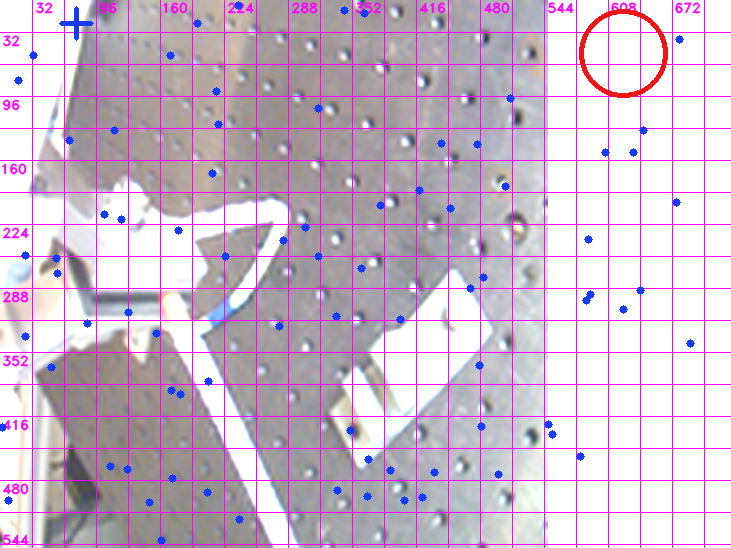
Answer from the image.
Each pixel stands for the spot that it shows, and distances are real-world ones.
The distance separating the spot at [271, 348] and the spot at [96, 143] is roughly 253 mm.
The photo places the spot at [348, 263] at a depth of 239 mm.
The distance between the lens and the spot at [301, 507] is 257 mm.
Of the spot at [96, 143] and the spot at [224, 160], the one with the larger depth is the spot at [96, 143].
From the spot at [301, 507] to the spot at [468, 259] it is 146 mm.
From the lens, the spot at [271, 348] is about 269 mm away.
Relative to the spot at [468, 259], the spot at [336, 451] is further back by 42 mm.
